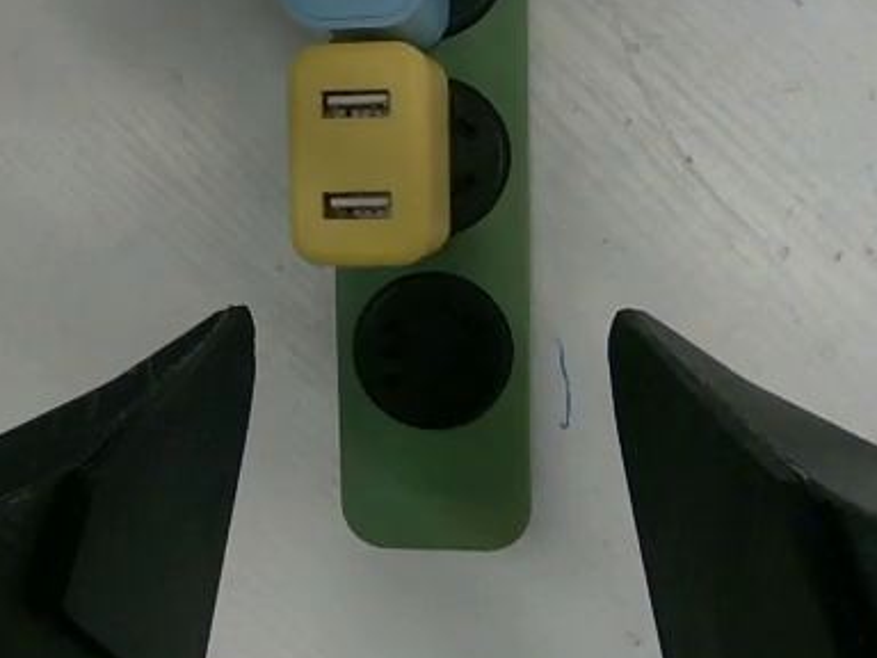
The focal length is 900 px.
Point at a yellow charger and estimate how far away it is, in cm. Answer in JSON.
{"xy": [366, 101], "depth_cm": 15.6}
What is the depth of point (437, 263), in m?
0.202
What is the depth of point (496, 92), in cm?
20.0
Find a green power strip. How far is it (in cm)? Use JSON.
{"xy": [423, 490], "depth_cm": 20.6}
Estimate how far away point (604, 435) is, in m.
0.235
